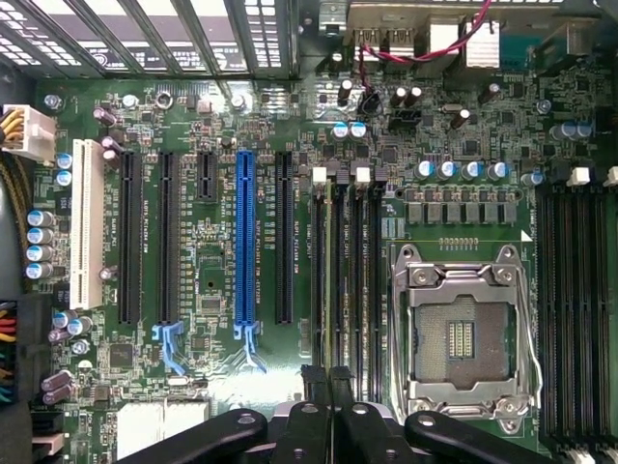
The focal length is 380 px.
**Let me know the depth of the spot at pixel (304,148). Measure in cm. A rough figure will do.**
21 centimetres

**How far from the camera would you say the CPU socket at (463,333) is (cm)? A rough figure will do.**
20 centimetres

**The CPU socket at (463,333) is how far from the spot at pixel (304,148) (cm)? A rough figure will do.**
13 centimetres

